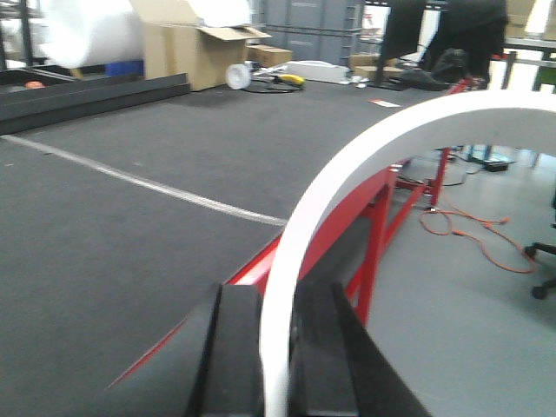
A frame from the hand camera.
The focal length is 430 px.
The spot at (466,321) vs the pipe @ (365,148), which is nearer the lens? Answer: The pipe @ (365,148)
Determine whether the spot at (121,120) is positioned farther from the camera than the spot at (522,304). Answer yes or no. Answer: No
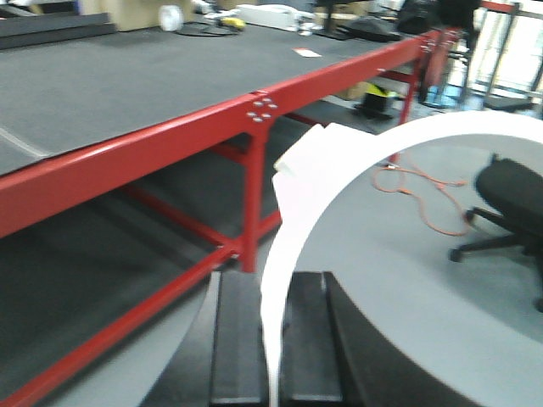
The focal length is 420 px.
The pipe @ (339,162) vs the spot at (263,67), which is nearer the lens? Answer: The pipe @ (339,162)
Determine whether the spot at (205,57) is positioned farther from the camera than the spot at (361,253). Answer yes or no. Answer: No
